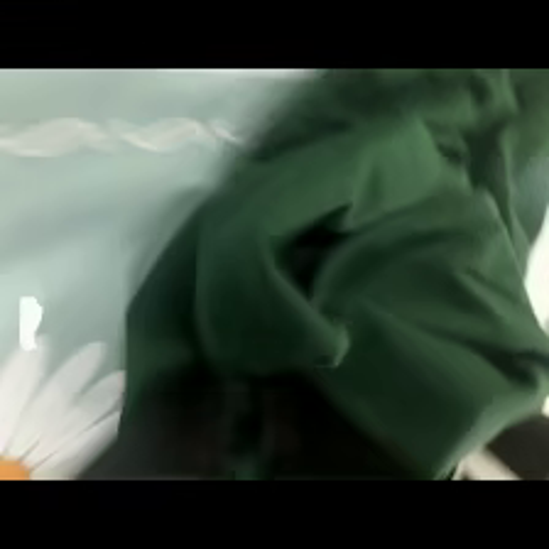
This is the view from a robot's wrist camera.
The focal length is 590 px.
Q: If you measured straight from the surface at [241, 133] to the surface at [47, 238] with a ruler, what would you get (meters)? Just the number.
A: 0.075
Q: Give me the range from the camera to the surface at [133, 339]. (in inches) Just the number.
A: 8.0
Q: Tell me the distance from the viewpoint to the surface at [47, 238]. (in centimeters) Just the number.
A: 16.4
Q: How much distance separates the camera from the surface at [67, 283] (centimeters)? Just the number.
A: 17.5
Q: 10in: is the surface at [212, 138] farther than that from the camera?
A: No
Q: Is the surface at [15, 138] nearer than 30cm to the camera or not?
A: Yes
